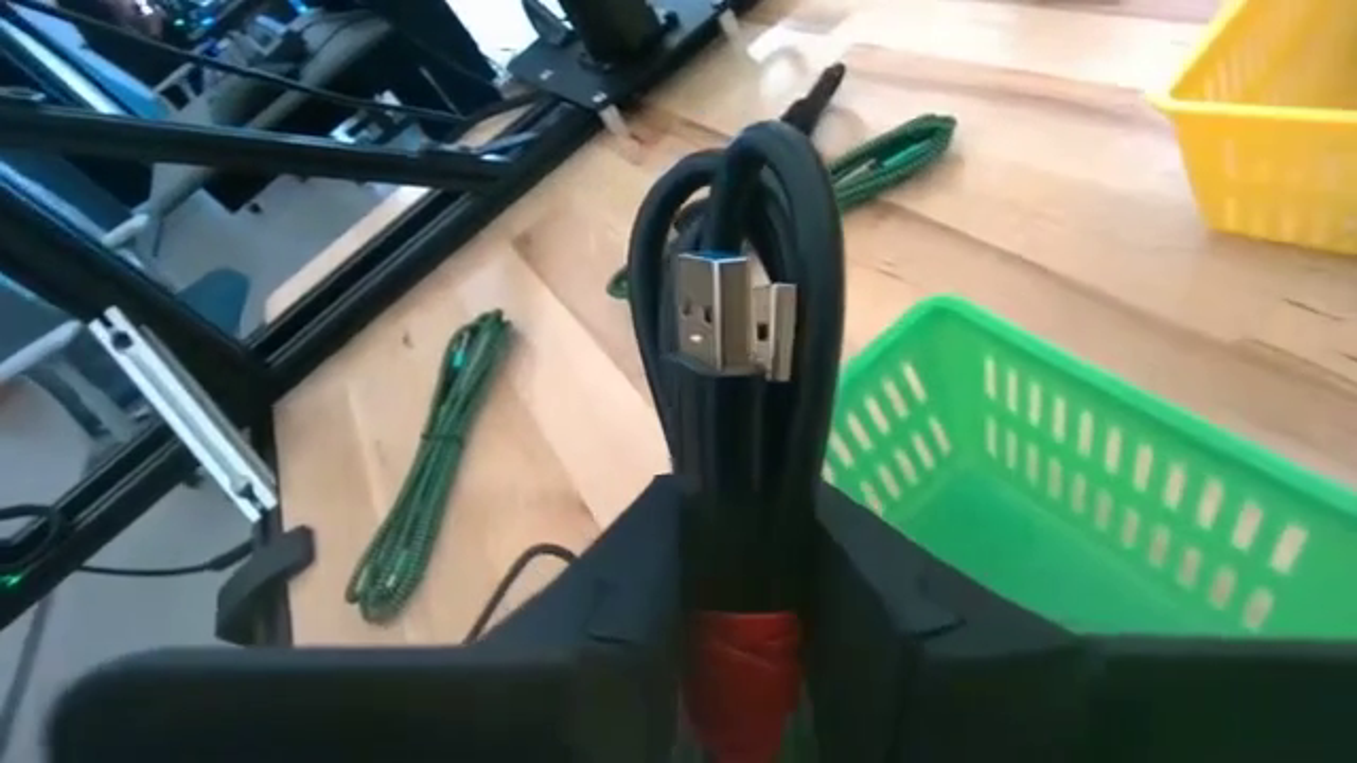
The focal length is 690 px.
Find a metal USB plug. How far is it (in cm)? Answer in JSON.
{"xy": [736, 316], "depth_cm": 8.1}
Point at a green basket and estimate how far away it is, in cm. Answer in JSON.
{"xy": [1124, 518], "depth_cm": 16.5}
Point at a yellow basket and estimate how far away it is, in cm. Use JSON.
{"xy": [1252, 56], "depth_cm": 20.0}
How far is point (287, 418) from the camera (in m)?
0.45
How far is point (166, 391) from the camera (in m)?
0.40
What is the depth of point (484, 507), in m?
0.31
